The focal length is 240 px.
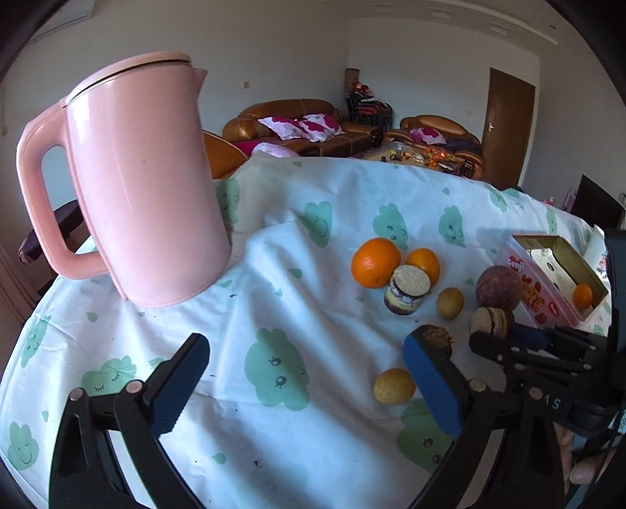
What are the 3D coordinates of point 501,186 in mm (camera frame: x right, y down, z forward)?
(3541, -1476, 3062)

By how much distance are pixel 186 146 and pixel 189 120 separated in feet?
0.076

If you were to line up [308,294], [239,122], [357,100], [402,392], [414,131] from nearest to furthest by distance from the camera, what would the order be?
[402,392], [308,294], [239,122], [414,131], [357,100]

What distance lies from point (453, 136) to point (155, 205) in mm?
4086

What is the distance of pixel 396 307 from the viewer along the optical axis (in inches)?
7.48

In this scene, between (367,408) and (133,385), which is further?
(367,408)

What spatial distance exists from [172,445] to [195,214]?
7.20 inches

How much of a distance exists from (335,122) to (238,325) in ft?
10.996

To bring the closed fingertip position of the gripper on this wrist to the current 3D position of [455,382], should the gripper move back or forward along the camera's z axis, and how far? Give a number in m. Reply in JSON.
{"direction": "back", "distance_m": 0.066}

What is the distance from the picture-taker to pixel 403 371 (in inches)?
5.26

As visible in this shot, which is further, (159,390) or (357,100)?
(357,100)

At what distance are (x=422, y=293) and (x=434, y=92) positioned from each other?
4532 millimetres

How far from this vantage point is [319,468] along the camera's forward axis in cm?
9.9

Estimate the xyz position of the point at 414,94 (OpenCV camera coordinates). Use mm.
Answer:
(1883, -3024, 3043)

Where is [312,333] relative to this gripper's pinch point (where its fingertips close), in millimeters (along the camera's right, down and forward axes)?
(5, 13, 40)

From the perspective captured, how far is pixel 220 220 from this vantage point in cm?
24.1

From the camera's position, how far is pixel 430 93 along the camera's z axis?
9.459 feet

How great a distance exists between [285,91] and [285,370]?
3.427m

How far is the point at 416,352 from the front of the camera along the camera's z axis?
9.3cm

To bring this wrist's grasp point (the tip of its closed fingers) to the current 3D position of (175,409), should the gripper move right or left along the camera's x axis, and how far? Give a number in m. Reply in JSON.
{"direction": "left", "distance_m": 0.048}

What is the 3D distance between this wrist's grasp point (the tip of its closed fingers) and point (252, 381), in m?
0.053

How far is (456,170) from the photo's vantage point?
1672 millimetres

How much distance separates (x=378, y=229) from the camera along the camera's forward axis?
0.279 m

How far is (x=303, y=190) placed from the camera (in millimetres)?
269

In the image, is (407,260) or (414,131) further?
(414,131)

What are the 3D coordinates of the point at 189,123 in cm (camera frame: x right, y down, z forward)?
(-9.6, -11.9, 15.4)

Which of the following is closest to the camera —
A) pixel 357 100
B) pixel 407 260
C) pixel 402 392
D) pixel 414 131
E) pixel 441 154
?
pixel 402 392
